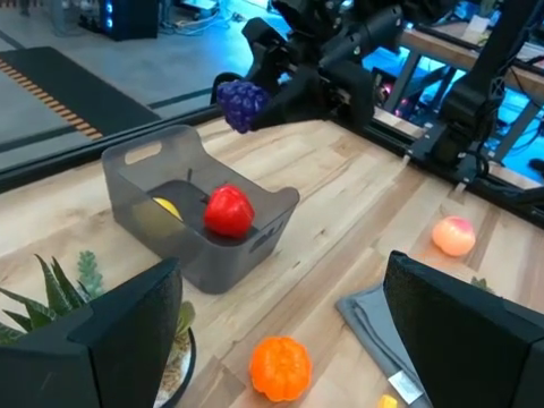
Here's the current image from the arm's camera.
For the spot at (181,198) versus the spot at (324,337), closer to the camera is the spot at (324,337).
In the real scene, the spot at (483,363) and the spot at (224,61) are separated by 3.887 m, point to point.
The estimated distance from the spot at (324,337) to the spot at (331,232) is 0.164 m.
